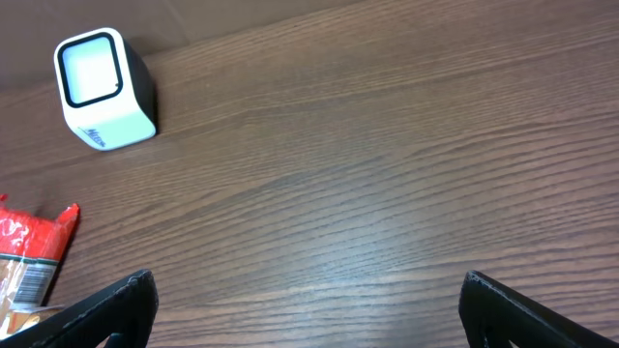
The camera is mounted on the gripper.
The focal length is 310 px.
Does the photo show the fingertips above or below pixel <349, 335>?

above

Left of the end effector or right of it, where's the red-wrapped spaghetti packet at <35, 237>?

left

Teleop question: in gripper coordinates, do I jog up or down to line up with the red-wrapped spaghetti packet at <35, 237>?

down

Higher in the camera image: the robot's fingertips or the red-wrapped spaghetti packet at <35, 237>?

the red-wrapped spaghetti packet at <35, 237>

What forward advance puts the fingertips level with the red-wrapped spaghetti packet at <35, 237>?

20.1 centimetres

